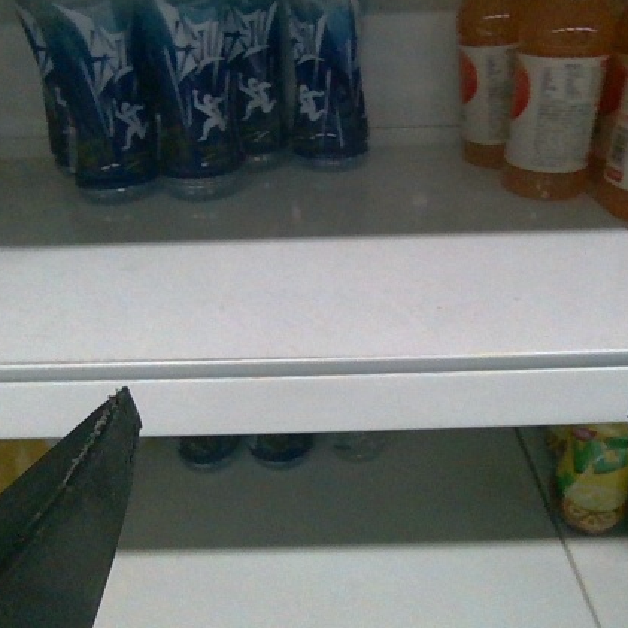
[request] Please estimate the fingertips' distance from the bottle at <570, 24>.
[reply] From the end effector fingertips to the bottle at <570, 24> it is 15.4 inches.
